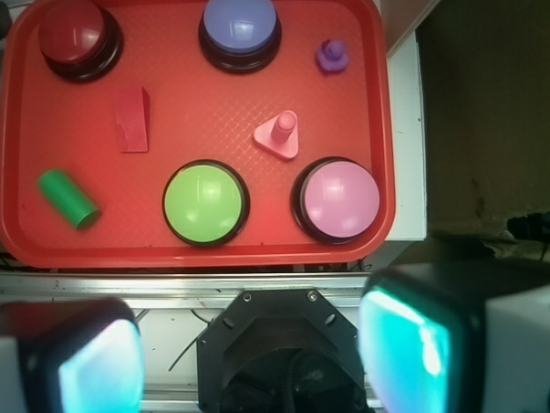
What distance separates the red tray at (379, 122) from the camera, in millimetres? 306 millimetres
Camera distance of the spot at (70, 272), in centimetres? 27.0 centimetres
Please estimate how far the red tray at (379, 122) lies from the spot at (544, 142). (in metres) 0.141 metres
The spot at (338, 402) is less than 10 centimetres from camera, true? no
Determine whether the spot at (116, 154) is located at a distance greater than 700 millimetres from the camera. no
